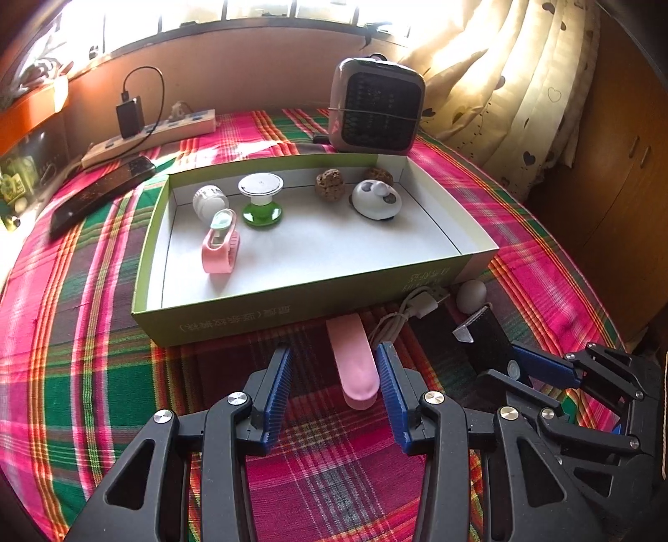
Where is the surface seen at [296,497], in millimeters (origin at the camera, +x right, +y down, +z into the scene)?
(-18, 101, 89)

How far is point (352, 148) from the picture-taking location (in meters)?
0.292

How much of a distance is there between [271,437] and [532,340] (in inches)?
8.17

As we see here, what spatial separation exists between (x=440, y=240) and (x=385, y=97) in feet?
0.615

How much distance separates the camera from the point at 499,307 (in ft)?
0.592

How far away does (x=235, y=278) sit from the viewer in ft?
0.522

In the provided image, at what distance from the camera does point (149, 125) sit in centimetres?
30.2

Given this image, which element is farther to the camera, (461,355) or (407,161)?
(407,161)

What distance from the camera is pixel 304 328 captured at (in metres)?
0.147

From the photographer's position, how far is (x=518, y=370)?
11.7 cm

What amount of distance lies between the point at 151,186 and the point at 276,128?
0.223m

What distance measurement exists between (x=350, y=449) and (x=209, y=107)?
59.7cm

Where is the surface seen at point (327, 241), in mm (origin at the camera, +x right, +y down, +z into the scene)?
(-5, -32, 193)

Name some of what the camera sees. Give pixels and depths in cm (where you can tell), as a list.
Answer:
- green-and-white stand (261, 200): 17.8 cm
- white round gadget (376, 200): 21.0 cm
- pink clip (220, 246): 14.6 cm
- dark phone (102, 190)
- green box (292, 298): 12.4 cm

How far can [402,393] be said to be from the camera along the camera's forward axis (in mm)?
79

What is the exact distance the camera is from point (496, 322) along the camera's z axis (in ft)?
0.429

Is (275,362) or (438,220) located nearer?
(275,362)

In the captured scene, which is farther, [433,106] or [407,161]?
[433,106]
